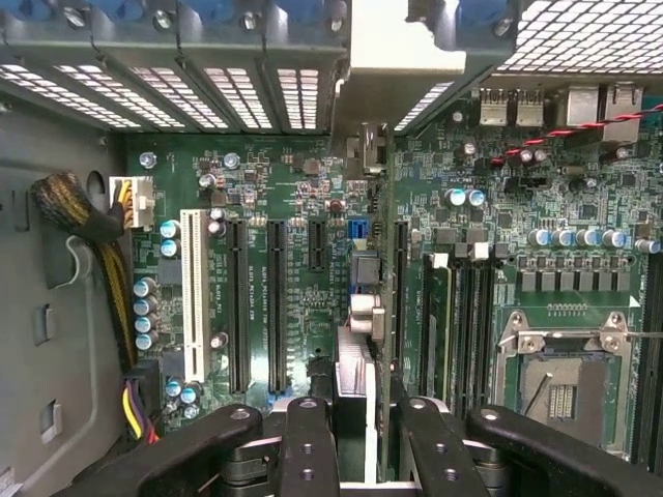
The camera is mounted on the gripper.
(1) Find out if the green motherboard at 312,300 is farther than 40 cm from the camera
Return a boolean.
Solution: False
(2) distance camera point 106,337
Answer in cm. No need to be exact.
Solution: 20 cm
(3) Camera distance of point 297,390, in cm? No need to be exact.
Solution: 22 cm
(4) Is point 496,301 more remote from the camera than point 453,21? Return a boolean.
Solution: True
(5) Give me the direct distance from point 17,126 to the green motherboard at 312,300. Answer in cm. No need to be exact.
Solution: 14 cm
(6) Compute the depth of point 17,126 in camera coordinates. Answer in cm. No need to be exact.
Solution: 14 cm
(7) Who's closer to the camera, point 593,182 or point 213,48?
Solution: Point 213,48
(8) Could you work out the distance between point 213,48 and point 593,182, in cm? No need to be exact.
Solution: 19 cm
